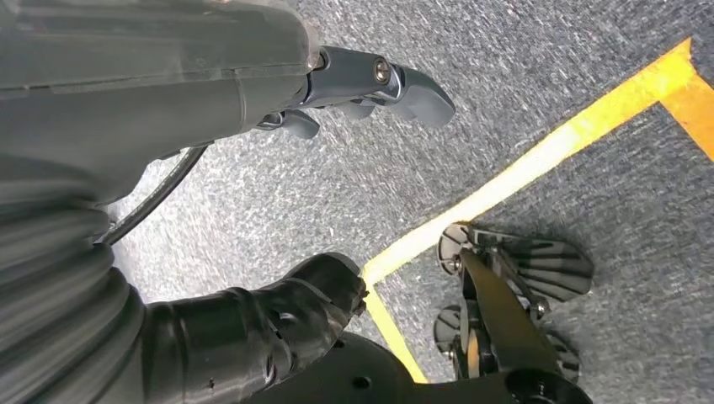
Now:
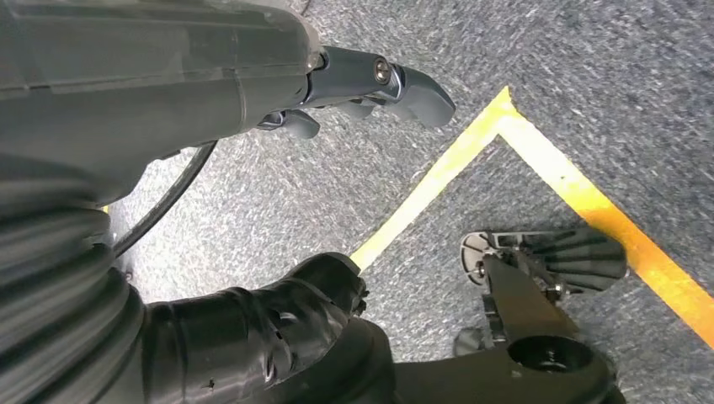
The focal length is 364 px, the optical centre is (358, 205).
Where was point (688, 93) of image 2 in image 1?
out of view
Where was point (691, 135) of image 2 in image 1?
out of view
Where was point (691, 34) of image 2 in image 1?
out of view
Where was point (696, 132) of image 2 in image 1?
out of view
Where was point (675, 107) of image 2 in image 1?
out of view
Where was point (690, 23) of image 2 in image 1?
out of view
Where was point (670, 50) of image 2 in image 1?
out of view
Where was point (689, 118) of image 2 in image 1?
out of view
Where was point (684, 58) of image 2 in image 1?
out of view
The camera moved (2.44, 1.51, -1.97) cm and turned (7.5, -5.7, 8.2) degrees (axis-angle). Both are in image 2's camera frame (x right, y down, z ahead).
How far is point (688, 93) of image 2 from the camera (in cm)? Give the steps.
Same point in image 1: out of view, so can't triangulate
Estimated depth ≈ 15.1 cm
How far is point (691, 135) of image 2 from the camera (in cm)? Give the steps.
Same point in image 1: out of view, so can't triangulate
Estimated depth ≈ 15.5 cm
